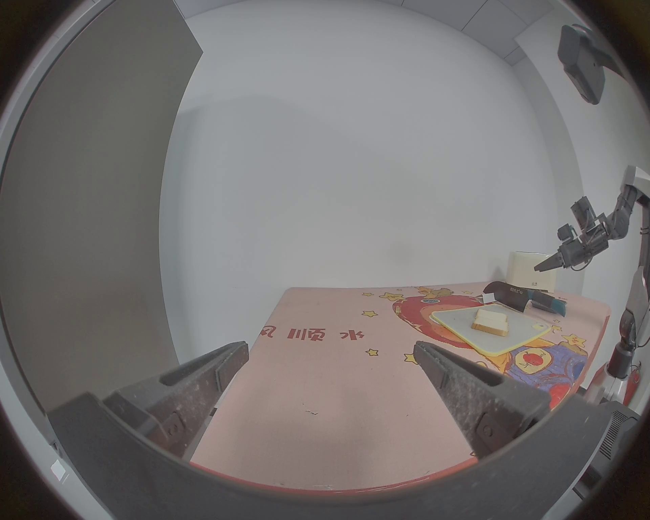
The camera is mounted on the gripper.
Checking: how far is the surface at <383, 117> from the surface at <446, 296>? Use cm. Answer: 73.5 cm
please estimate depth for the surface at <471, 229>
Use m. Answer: 0.662 m
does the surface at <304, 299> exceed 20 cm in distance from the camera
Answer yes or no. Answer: yes
